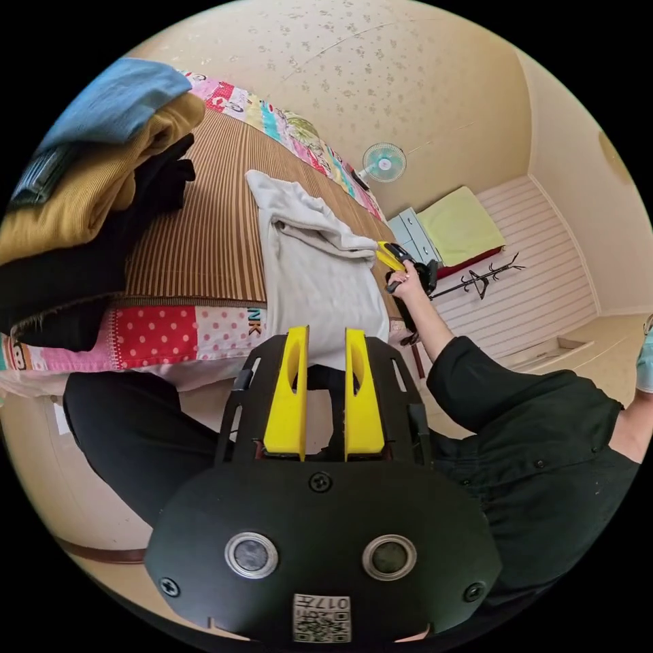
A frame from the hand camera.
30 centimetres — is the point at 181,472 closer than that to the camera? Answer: yep
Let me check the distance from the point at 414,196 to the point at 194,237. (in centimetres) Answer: approximately 293.1 centimetres
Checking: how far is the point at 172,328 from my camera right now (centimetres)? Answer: approximately 21.5 centimetres
